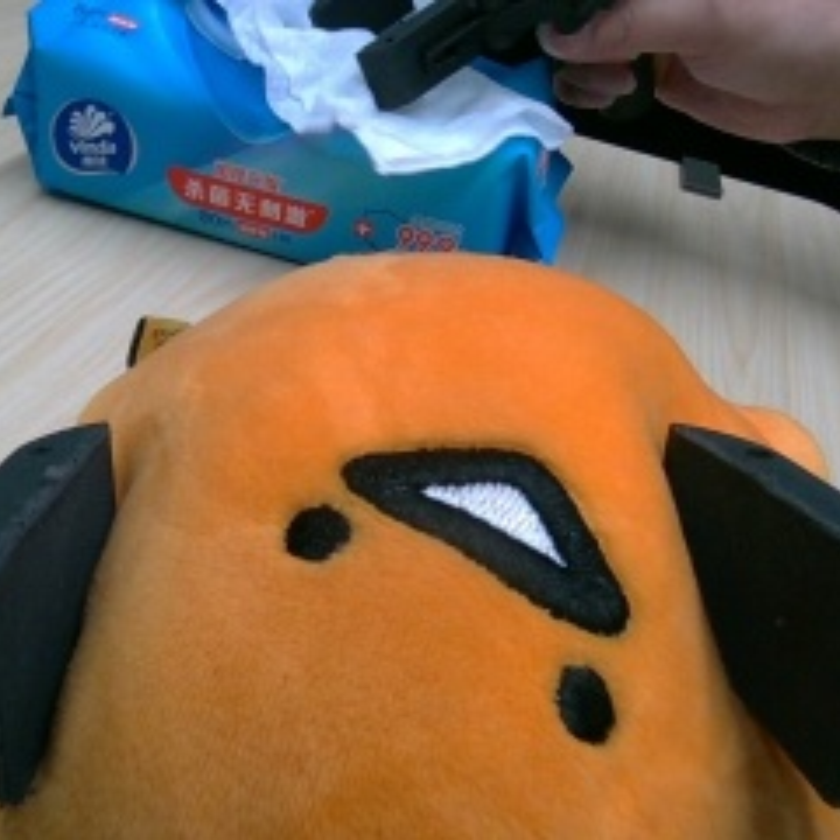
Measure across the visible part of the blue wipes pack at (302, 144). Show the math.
True span ≈ 20.4 cm
Opposite edges: (25, 66), (560, 218)
Span in the image = √((560 − 25)² + (218 − 66)²) = 556 px
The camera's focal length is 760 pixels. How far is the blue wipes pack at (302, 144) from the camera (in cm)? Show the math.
Depth = focal length × true span / span in the image = 760 × 20.4 / 556 = 27.9 cm
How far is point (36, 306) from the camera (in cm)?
25.4
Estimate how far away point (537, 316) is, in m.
0.091
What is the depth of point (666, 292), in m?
0.321
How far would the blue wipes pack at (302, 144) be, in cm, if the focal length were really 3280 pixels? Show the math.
Depth = focal length × true span / span in the image = 3280 × 20.4 / 556 = 120.3 cm
